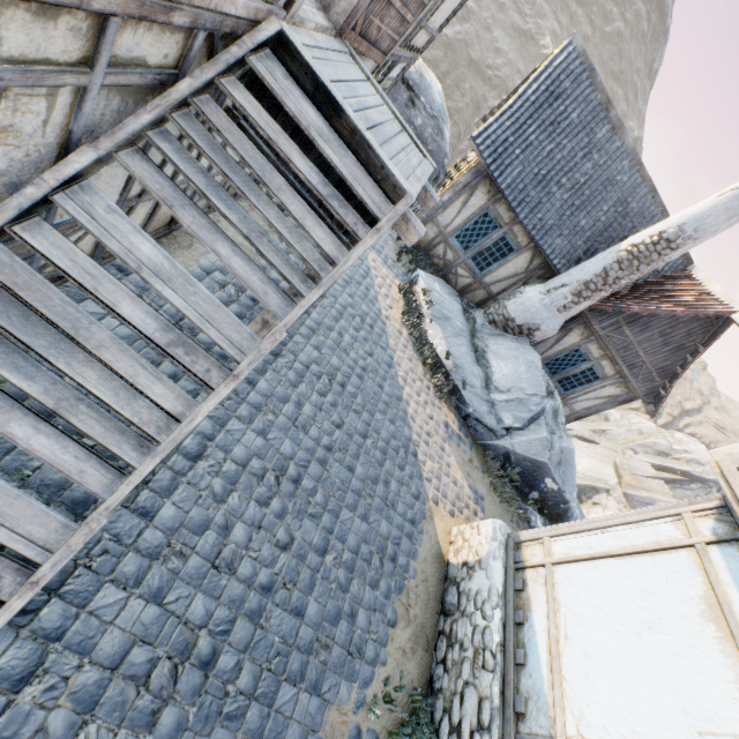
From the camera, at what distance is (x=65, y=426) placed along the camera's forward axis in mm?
3365

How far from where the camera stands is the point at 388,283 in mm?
9445

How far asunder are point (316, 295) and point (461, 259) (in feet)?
31.1

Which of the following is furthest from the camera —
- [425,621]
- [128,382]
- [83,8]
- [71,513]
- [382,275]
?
[382,275]

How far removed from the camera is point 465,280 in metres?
12.0

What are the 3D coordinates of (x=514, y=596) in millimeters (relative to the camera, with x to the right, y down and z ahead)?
(2079, 3255, 5301)

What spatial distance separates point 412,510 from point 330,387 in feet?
8.27

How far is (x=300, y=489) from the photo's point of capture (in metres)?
4.87

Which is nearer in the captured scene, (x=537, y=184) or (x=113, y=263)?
(x=113, y=263)

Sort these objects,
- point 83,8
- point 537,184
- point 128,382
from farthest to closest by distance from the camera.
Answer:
point 537,184, point 128,382, point 83,8

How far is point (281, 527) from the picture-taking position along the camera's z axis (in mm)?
4441

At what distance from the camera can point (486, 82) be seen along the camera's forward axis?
41.8m

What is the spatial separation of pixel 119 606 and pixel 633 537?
5.83 meters

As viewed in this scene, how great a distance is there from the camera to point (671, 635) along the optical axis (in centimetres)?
388

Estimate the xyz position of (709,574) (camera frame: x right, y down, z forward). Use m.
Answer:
(3.70, 2.23, 4.02)

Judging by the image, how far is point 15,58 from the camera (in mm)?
1753

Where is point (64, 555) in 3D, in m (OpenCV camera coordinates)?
(-2.00, 1.22, 2.42)

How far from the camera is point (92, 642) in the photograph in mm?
2893

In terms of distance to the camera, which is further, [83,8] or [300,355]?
[300,355]

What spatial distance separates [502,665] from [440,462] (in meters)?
3.42

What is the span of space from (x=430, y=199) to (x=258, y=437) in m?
3.81

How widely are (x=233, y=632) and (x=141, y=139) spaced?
4.35m

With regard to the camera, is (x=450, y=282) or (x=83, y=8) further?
(x=450, y=282)
